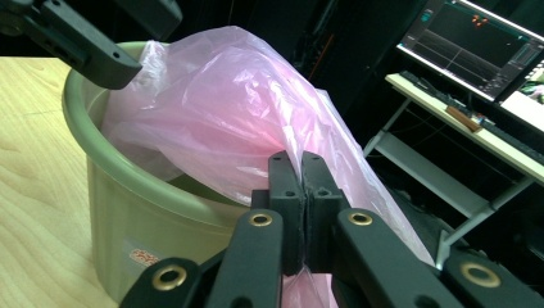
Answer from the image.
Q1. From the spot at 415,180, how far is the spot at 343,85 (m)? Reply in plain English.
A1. Measured in 3D, the distance from the spot at 415,180 to the spot at 343,85 is 0.89 meters.

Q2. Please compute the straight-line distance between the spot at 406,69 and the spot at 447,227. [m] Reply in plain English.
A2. Going straight from the spot at 406,69 to the spot at 447,227 covers 1.14 meters.

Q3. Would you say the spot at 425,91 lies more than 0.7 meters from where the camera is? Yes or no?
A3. yes

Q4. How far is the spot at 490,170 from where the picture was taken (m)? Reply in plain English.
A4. The camera is separated from the spot at 490,170 by 1.66 meters.

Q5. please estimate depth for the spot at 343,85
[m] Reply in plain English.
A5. Measured from the camera, the spot at 343,85 is 1.74 meters away.

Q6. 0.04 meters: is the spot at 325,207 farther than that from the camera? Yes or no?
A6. yes

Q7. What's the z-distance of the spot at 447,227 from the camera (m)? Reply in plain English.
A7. In this image, the depth of the spot at 447,227 is roughly 1.93 meters.

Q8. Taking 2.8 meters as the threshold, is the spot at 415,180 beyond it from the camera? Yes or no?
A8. no

